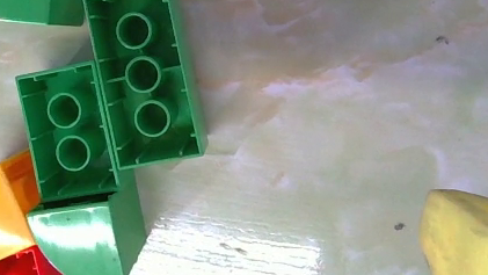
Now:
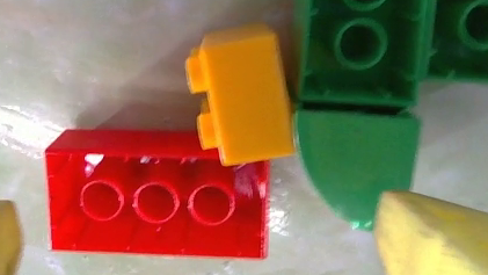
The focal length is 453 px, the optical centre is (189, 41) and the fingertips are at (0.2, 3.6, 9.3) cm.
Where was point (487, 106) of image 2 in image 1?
[213, 170]
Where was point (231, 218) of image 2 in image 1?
out of view
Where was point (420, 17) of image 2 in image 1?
[103, 125]
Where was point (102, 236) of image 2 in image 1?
out of view
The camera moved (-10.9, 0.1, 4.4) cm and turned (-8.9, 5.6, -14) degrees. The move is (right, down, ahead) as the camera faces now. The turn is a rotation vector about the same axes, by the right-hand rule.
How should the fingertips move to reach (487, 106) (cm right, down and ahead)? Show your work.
Match in image 1: (213, 170)
Lens distortion: small
Corrected for the turn = (213, 170) rotated by (8.9, -5.6, 14) degrees = (146, 94)
Shift in x = 146 − 487 = -341 px
Pixels from centre = 146 − 189 = -43 px
Depth = (focal length × move right − pixels from centre × move ahead) ÷ shift = (453 × (-10.9) − (-43) × 4.4) ÷ (-341) = (-4937.7 − (-189.2)) ÷ (-341) = -4748.5 ÷ (-341) = 13.9 cm
Right of the camera ≈ 9.3 cm
Down from the camera ≈ 2.0 cm
From the fingertips = (right, down, depth) − fingertips = (9.3, 2.0, 13.9) − (0.2, 3.6, 9.3) = (9.1, -1.6, 4.6) cm
Would the fingertips close on that exact spot? no
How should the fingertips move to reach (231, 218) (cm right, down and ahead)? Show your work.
Match in image 1: out of view, so can't triangulate
Depth by eye ≈ 13.3 cm
Right of the camera = (x − centre x) × depth ÷ focal length = (231 − 189) × 13.3 ÷ 453 = 1.2 cm
Down from the camera = (y − centre y) × depth ÷ focal length = (218 − 41) × 13.3 ÷ 453 = 5.2 cm
From the fingertips = (right, down, depth) − fingertips = (1.2, 5.2, 13.3) − (0.2, 3.6, 9.3) = (1.0, 1.6, 4.0) cm
Would the fingertips close on that exact spot? no
